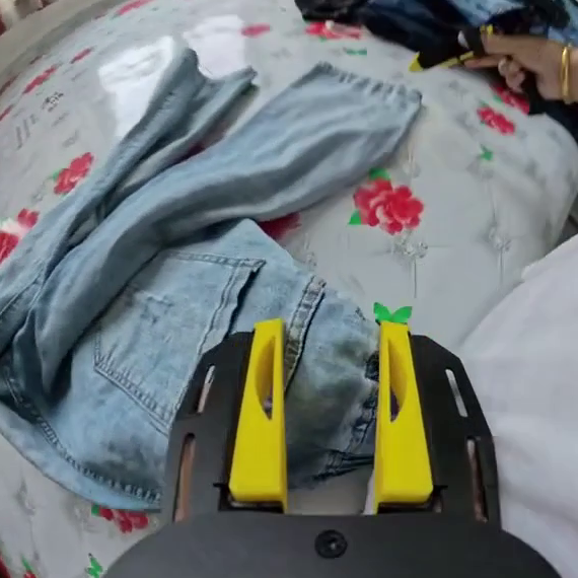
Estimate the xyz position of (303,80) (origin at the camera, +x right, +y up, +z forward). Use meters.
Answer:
(0.014, 0.484, 0.568)

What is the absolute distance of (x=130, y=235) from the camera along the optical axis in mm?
331

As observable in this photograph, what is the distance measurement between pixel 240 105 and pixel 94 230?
38.8cm

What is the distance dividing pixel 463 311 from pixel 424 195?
0.214 meters

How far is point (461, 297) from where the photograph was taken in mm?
372

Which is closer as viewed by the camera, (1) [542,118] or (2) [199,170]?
(2) [199,170]

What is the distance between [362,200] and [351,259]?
0.364 ft

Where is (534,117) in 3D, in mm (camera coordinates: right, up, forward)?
(736, 587, 586)

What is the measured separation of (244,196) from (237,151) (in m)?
0.106

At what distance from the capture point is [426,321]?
361 millimetres

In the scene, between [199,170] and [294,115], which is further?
[294,115]

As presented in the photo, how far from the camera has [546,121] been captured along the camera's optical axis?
588 mm

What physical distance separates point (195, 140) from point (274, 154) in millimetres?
161

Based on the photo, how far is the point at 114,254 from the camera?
321 millimetres

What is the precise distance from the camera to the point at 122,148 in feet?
1.320

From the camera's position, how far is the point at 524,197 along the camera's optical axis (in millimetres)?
449

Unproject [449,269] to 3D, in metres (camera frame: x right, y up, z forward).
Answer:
(0.243, 0.035, 0.388)

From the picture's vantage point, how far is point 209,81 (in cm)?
57.5

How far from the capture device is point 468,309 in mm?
365

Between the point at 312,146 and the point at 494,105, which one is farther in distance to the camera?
the point at 494,105

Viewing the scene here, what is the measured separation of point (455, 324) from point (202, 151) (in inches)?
20.42
